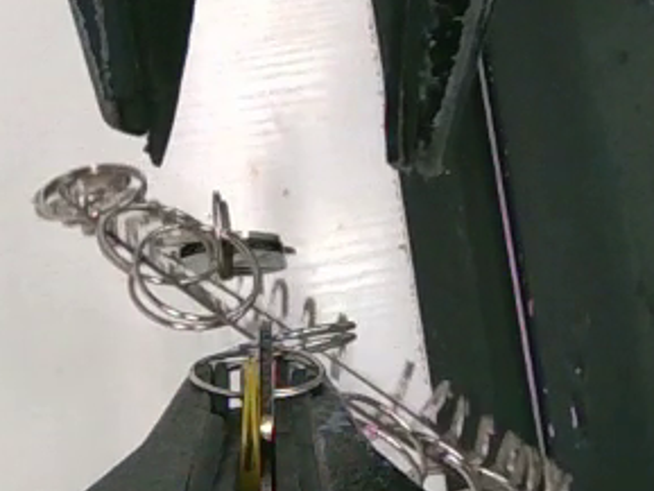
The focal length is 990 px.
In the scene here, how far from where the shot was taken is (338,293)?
1.172 ft

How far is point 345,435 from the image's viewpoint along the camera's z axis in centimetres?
11.1

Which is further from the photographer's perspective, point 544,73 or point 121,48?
point 544,73

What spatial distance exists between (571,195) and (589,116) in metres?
0.029

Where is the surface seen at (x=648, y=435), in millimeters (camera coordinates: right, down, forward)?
(112, 67, 349)

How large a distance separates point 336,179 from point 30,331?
0.126 metres

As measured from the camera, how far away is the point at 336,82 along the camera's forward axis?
0.363 m

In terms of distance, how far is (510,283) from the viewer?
35.7 centimetres

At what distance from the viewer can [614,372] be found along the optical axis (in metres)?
0.352

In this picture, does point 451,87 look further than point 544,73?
No

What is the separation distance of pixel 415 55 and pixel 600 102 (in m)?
0.263

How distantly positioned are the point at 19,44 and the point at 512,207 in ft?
0.635

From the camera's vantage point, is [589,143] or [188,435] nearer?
[188,435]

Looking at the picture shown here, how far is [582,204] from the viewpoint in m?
0.358

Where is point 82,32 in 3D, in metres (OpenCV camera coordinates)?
(-0.031, -0.027, 0.123)

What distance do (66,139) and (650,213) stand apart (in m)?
0.214

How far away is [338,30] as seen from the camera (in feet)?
1.198

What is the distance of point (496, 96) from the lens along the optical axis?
363mm

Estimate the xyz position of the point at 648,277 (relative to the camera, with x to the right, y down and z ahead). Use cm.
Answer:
(11.4, 1.1, 35.4)

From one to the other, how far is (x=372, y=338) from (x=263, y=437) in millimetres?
245

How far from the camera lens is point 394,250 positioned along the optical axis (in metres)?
0.358
